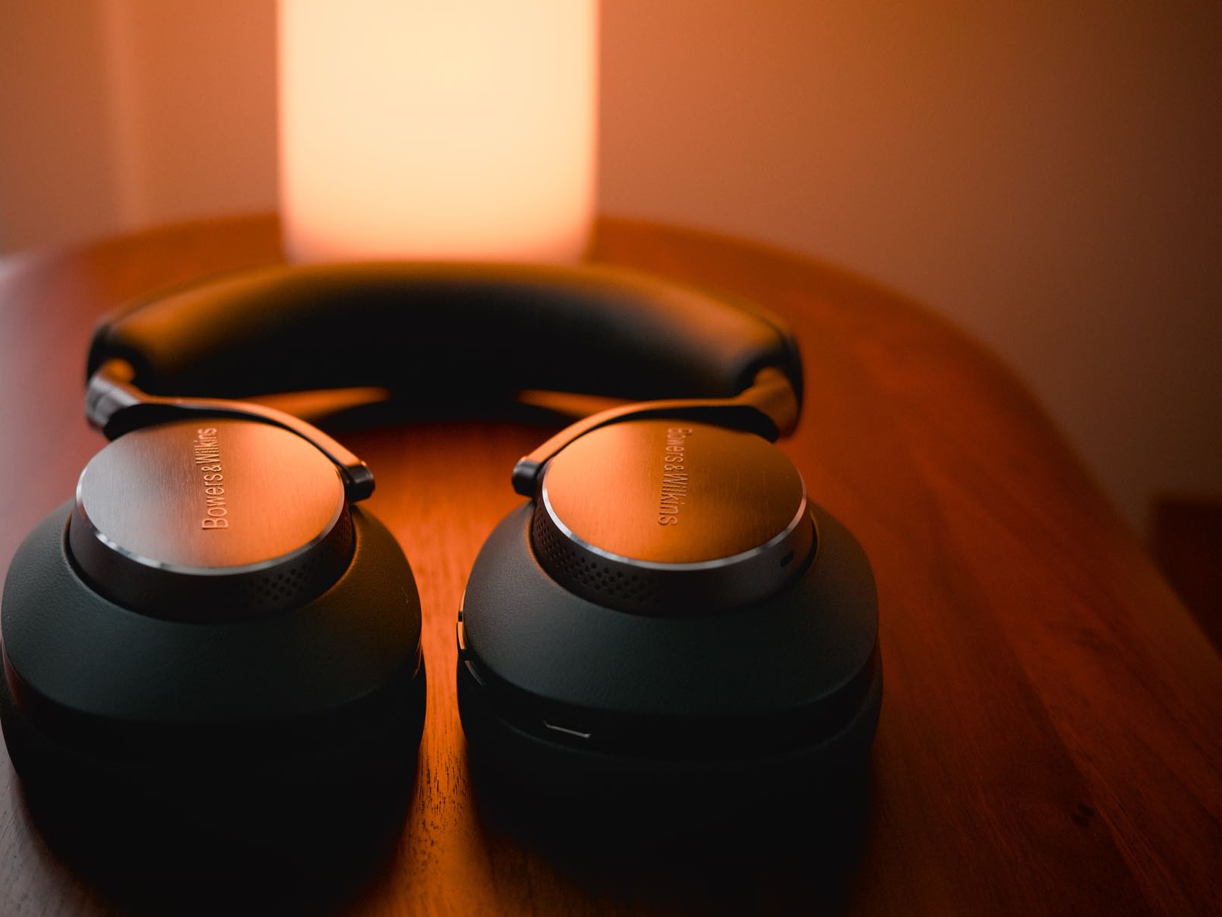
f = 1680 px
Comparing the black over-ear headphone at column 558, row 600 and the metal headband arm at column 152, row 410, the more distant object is the metal headband arm.
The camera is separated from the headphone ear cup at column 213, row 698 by 29cm.
